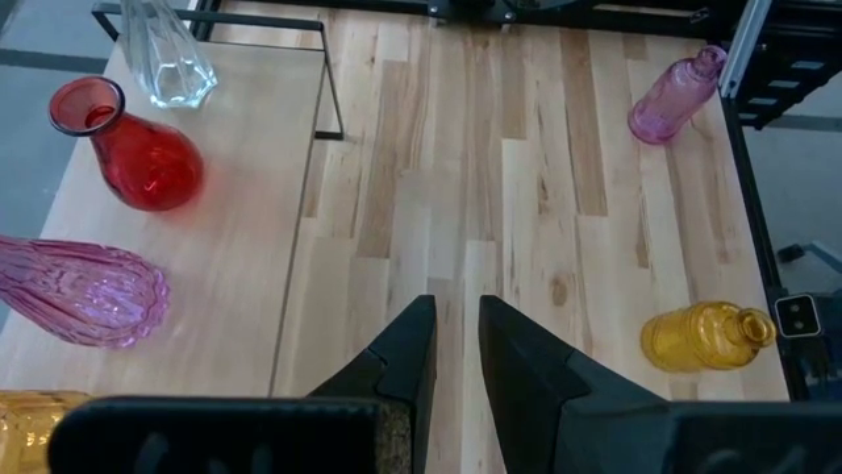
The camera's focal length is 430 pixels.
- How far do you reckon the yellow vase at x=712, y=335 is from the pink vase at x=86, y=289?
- 490 millimeters.
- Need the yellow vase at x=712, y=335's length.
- 131 millimeters.
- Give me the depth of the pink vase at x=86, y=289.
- 261 millimeters.
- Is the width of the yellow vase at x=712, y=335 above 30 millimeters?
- Yes.
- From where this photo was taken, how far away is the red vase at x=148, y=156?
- 303 millimeters.
